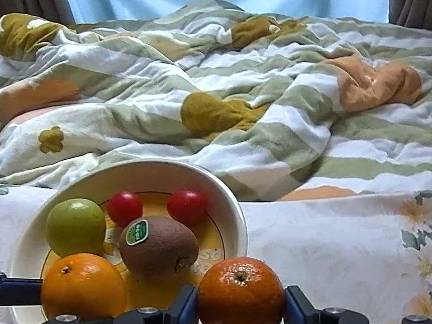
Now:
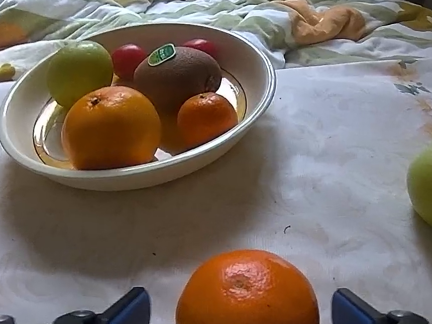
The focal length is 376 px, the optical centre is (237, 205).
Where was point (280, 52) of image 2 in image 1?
[324, 126]
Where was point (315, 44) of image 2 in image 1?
[366, 112]
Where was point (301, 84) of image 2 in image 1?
[292, 240]
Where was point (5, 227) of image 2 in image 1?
out of view
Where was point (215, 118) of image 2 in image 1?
hidden
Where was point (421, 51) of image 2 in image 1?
out of view
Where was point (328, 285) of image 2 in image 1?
out of view
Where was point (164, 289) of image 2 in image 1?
out of view
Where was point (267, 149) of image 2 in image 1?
out of view
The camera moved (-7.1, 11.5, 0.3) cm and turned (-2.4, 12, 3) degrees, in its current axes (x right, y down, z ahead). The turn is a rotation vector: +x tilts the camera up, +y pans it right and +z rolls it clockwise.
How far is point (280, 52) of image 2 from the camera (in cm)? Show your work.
Same point in image 1: (324, 126)
Lens distortion: too large to triangulate
Estimated depth ≈ 67.4 cm
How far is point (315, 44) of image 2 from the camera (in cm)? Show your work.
Same point in image 1: (366, 112)
Lens distortion: too large to triangulate
Estimated depth ≈ 74.0 cm
